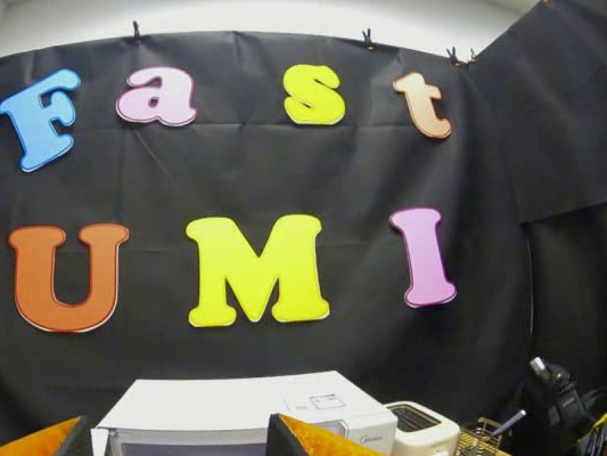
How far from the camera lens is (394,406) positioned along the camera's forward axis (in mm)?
626

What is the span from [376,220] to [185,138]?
0.553 m

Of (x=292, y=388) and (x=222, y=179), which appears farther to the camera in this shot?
(x=222, y=179)

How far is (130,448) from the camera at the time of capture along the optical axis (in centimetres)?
37.8

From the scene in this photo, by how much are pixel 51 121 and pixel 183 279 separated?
2.069ft

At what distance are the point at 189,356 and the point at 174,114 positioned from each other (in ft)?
2.348

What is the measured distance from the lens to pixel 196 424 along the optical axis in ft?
1.246

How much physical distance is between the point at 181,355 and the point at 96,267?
305mm

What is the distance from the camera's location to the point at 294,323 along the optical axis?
82.8 cm

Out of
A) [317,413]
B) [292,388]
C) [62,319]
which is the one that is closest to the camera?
[317,413]

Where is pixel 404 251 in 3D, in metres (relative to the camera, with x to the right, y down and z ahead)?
(0.266, 0.062, 0.922)

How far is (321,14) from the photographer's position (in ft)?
3.942

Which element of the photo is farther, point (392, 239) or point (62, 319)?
point (392, 239)

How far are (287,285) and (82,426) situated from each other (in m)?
0.754

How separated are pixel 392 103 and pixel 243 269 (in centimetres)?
76.1

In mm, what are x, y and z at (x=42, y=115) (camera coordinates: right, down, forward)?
(-690, -385, 780)

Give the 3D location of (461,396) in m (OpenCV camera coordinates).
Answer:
(0.489, 0.499, 0.865)

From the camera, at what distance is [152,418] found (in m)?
0.387

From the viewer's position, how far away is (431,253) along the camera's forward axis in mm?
934

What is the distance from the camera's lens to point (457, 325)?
91.2cm

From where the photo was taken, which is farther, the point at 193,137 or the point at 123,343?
the point at 193,137

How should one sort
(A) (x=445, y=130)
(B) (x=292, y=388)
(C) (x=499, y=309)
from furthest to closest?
(A) (x=445, y=130) > (C) (x=499, y=309) > (B) (x=292, y=388)

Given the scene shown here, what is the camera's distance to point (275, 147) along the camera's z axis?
947mm
